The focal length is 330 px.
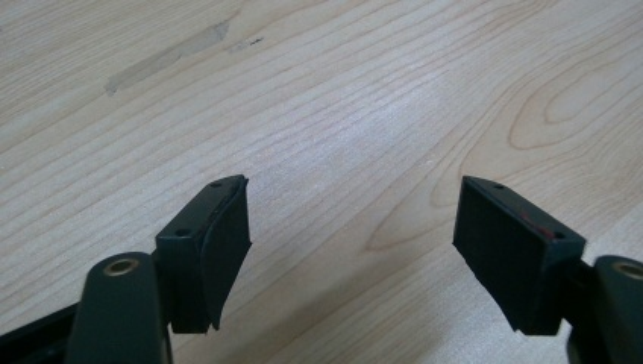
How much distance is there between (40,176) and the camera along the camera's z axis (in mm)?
131

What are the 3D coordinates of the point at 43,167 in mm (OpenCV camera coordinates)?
(-113, -6, 133)

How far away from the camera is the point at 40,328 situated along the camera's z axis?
5.7 cm

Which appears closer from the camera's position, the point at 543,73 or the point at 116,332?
the point at 116,332

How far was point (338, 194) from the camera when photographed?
0.13m

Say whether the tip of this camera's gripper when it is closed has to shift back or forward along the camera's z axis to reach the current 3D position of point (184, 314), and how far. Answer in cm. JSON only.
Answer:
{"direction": "back", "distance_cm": 4.5}

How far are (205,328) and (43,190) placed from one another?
0.354 ft

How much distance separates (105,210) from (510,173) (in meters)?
0.16

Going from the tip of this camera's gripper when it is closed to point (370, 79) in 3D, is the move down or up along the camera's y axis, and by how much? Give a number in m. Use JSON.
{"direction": "up", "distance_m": 0.054}

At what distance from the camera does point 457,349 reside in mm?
112

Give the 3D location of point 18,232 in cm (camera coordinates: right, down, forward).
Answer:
(-11.5, 1.9, 12.4)

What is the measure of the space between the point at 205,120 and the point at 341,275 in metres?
0.09

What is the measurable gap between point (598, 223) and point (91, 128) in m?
0.21

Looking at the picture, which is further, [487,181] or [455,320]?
[455,320]

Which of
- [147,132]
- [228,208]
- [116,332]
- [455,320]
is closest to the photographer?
[116,332]

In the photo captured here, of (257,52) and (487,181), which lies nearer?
(487,181)

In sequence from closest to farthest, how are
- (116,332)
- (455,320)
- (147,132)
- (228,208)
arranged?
(116,332)
(228,208)
(455,320)
(147,132)

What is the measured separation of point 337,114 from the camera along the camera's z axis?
143 millimetres

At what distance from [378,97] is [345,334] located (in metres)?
0.10

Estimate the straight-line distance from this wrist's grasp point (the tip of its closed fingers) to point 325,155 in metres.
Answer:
0.03

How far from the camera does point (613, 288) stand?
0.189ft

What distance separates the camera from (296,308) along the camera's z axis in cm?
11.6

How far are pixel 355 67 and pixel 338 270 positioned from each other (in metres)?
0.09

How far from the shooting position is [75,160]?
0.13 metres

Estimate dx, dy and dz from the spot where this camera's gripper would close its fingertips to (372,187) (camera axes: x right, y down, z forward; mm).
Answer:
(11, -5, 18)

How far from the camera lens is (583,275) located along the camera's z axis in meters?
0.07

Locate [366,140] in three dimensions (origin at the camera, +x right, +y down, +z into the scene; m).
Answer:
(0.019, -0.018, 0.139)
